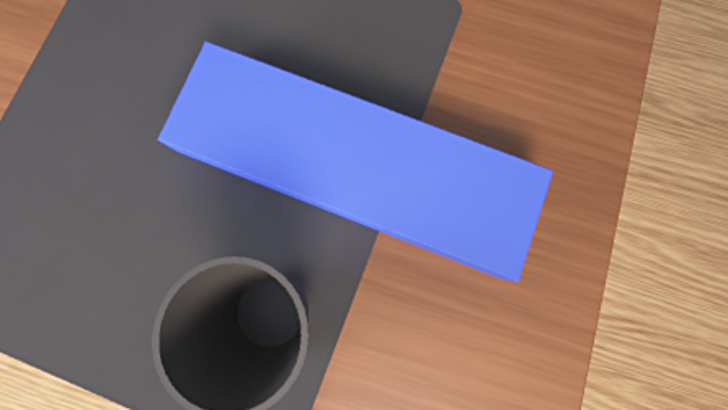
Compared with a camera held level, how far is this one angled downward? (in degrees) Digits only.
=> 84
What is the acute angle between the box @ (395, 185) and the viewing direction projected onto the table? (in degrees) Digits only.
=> 73
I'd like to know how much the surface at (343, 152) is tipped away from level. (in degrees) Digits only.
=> 0
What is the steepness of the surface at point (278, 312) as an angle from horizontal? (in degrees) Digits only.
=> 0
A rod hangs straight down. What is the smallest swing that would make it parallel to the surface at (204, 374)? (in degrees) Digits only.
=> 6
